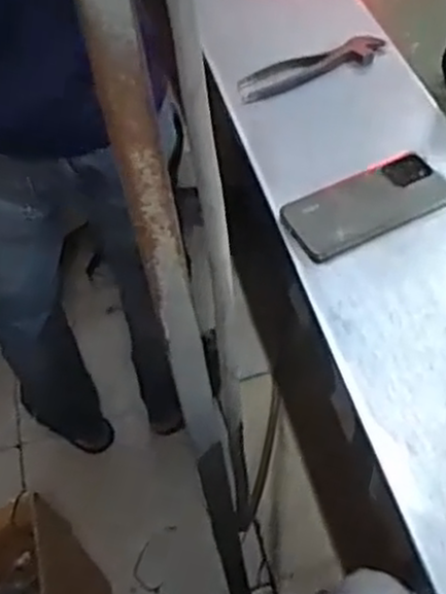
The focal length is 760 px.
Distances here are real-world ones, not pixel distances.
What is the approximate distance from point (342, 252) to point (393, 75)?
11.74 inches

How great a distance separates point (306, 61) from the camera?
3.118ft

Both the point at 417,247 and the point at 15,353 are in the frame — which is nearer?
the point at 417,247

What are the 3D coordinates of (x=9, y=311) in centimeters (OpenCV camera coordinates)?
(-31.3, 1.9, 114.9)

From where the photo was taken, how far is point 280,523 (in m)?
1.426

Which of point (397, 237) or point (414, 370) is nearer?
point (414, 370)

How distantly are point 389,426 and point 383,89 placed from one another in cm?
46.5

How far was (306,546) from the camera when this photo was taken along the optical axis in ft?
4.686

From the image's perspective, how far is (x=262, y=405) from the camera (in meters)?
1.609

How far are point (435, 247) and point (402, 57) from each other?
312mm

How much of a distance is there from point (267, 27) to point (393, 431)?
1.960 feet

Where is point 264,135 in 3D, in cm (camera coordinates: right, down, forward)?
(5.0, -19.4, 90.0)

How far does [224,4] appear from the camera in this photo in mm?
1031

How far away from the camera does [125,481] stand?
4.925 ft

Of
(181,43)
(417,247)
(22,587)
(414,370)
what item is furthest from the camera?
(22,587)

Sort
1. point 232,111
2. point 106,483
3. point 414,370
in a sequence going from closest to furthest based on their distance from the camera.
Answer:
1. point 414,370
2. point 232,111
3. point 106,483

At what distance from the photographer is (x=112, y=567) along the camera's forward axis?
1415 millimetres

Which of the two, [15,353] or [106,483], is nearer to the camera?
[15,353]

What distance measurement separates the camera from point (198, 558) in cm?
136.4

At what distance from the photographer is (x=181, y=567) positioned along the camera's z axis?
1368 mm

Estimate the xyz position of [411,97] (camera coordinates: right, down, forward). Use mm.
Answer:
(229, -243, 904)

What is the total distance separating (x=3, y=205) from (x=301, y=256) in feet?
1.425

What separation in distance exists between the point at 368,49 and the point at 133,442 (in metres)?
0.916
